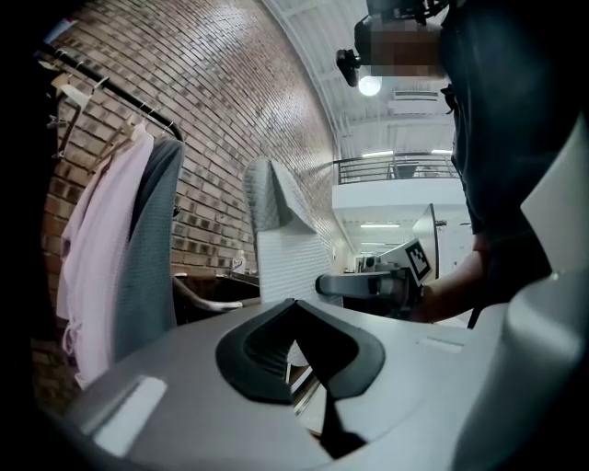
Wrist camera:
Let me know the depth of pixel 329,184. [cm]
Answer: approx. 303.6 centimetres
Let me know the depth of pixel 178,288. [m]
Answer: approx. 0.306 metres
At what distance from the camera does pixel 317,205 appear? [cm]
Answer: approx. 219.1 centimetres
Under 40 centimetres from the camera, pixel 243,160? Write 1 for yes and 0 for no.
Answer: 0
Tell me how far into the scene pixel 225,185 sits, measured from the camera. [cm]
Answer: approx. 72.8 centimetres
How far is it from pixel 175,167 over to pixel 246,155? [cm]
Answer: approx. 82.9 centimetres
